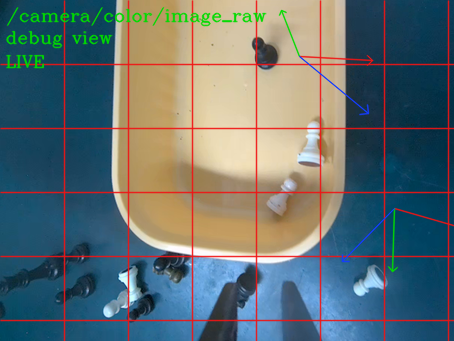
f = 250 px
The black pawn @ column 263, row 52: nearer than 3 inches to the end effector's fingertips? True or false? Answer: false
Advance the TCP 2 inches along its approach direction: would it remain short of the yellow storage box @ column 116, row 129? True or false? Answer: true
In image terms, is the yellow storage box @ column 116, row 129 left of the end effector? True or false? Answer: true
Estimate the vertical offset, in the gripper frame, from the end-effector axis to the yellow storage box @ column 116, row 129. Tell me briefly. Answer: A correction of 0.8 inches up.
